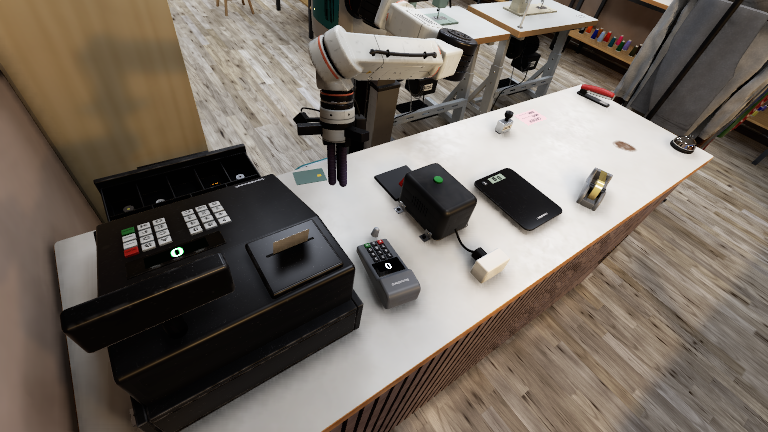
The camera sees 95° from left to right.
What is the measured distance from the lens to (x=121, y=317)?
0.37 meters

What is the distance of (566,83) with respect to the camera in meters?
4.00

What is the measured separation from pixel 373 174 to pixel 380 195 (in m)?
0.09

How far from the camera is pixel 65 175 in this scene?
1.09 metres

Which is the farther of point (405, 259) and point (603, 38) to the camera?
point (603, 38)

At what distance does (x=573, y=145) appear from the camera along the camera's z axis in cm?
130.9

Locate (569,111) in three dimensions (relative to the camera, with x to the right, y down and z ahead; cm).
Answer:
(78.4, -44.2, 149.4)

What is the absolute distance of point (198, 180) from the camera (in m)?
0.86

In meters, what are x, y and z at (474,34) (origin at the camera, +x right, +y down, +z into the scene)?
(0.598, -1.199, 2.334)

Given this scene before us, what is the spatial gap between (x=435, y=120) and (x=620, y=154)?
1902mm

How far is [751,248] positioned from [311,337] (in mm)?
3284

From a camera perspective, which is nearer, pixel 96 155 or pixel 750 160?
pixel 96 155

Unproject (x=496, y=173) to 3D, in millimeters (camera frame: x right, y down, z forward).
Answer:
(349, -132, 1097)

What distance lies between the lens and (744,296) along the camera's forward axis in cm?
215.8

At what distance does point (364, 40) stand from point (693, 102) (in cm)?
168.3

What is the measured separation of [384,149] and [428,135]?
18.9cm

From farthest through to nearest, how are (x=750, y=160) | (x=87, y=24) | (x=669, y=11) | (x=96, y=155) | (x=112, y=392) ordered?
(x=750, y=160)
(x=669, y=11)
(x=96, y=155)
(x=87, y=24)
(x=112, y=392)

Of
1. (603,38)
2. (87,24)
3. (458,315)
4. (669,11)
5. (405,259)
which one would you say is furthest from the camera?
(603,38)

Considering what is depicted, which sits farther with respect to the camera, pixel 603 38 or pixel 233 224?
pixel 603 38

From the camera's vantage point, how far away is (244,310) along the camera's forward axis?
1.624ft

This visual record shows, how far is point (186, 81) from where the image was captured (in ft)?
3.77

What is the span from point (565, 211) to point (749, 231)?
2.66 meters

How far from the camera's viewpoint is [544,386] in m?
1.61
